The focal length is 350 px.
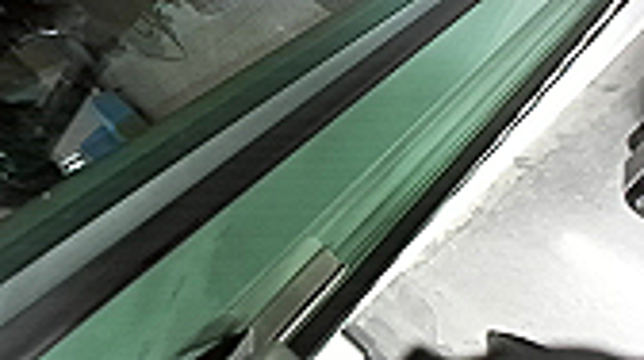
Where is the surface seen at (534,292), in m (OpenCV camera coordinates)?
(0.609, 0.324, 0.987)

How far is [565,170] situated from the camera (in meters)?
0.91

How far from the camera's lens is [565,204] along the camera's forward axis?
36.41 inches

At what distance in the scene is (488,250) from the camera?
103.5cm

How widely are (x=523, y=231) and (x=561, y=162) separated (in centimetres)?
21.4

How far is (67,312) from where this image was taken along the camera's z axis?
0.16 metres

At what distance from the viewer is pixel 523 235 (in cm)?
98.2

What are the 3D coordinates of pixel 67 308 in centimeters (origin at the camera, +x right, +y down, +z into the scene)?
(-12.2, 6.2, 16.5)

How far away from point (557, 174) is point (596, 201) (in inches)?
4.28

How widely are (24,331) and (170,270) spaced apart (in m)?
0.07

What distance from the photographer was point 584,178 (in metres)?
0.89

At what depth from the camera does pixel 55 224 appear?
0.19 metres

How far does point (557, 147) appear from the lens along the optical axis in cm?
91.0

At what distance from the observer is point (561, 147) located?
90.6cm

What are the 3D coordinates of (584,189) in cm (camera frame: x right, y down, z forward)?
(68.1, 2.5, 89.4)

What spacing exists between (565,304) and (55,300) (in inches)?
45.70

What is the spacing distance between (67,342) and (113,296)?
0.082 feet
